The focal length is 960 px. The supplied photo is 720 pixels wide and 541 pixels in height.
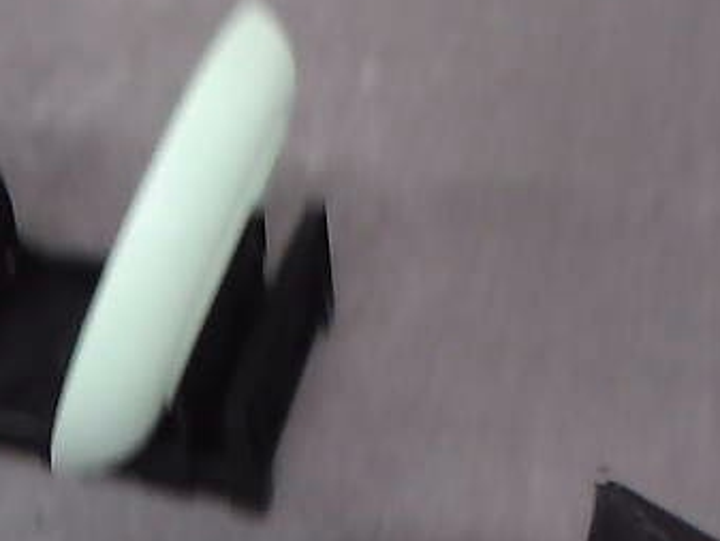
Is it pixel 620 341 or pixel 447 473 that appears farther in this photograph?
pixel 620 341

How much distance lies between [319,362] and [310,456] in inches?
2.03

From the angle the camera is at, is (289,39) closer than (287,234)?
No

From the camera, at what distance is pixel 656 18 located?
2.074ft

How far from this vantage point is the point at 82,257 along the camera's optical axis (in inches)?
19.16

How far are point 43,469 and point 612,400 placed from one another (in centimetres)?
25.5

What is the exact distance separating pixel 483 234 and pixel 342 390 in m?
0.12

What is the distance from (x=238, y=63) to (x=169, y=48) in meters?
0.33

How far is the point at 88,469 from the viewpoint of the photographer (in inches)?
13.47

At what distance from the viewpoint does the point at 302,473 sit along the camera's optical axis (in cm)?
41.9

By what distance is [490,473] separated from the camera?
1.369ft

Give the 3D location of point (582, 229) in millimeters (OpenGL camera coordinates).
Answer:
(114, 21, -511)

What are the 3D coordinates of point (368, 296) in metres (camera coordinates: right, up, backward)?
(0.004, -0.013, -0.485)

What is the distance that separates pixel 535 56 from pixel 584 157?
9.5 centimetres

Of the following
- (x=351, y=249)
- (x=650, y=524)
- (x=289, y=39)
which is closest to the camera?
(x=650, y=524)

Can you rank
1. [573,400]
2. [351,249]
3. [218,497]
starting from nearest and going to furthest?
[218,497] < [573,400] < [351,249]

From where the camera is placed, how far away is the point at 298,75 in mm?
608

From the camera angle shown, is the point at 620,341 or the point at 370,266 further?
the point at 370,266

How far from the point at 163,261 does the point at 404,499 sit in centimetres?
17.3

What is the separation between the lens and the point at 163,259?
29.3 cm

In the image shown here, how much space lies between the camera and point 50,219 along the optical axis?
0.53 m

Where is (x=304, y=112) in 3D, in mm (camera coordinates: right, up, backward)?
(-34, 95, -583)

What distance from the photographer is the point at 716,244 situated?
19.74 inches
